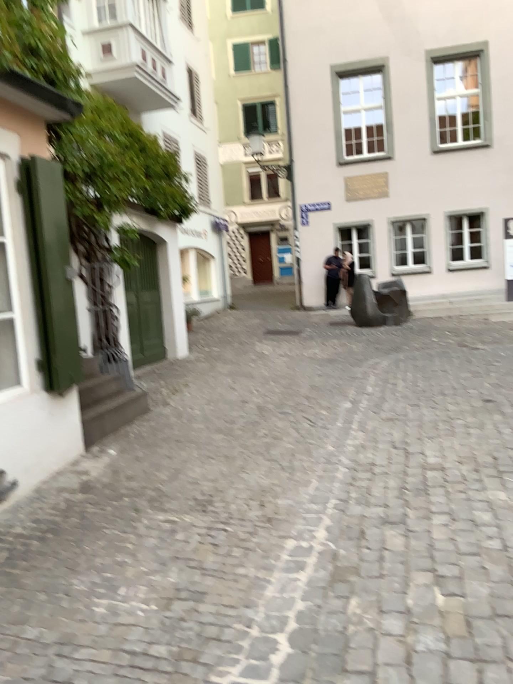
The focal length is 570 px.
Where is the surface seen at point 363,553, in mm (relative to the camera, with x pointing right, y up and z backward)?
(541, -1090, -2916)

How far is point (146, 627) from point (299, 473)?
186 cm

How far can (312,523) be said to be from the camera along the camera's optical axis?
3.30 meters

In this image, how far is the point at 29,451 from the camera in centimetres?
394

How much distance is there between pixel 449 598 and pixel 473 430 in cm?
244

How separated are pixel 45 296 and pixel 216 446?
1772 millimetres

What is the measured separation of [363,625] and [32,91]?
3912mm

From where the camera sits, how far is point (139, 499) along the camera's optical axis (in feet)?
12.1

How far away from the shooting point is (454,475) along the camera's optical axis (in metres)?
3.81

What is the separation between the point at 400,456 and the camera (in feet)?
13.9

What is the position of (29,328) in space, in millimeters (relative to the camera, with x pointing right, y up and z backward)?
(-1646, 82, -4113)

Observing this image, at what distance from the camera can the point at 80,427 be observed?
4621 millimetres

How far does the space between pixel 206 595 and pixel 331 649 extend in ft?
2.23

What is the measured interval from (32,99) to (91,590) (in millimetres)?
3251

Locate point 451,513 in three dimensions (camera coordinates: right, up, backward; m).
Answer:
(1.12, -1.00, -3.28)

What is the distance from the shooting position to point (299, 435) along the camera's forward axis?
193 inches

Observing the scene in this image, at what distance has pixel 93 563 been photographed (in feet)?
9.60

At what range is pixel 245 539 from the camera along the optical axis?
314 centimetres
